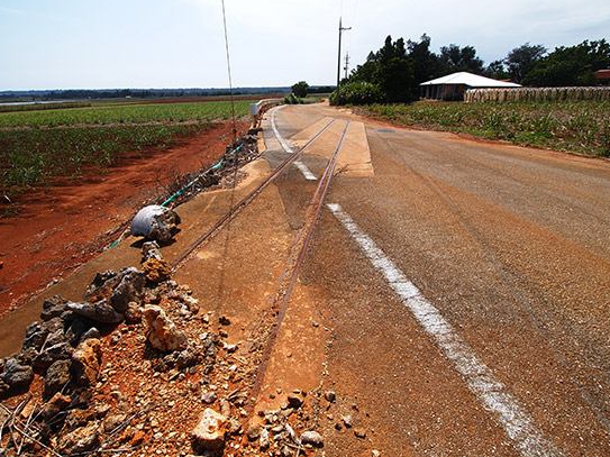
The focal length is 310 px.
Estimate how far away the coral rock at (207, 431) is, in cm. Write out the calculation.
Opposite edges: (221, 414), (202, 447)
Actual size ≈ 24.6 cm
Apparent size = sqrt((221 - 202)^2 + (447 - 414)^2) = 38 px
Depth = focal length * actual size / apparent size = 310 * 24.6 / 38 = 200.7 cm
